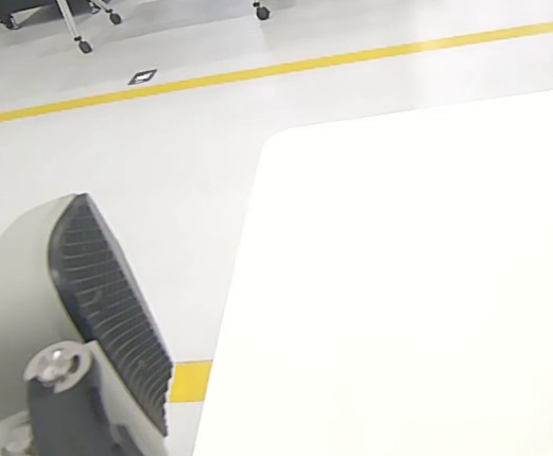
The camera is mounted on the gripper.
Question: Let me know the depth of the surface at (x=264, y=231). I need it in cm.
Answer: About 42.5 centimetres.

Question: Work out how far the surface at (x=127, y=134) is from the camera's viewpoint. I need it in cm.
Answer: 216.6 centimetres from the camera.

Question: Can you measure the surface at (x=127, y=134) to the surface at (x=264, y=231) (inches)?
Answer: I'd say 73.7 inches.

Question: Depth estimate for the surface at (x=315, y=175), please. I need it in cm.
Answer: About 45.4 centimetres from the camera.

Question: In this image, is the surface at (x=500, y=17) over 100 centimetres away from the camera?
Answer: Yes.

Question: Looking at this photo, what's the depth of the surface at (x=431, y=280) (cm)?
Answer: Looks like 34.1 centimetres.

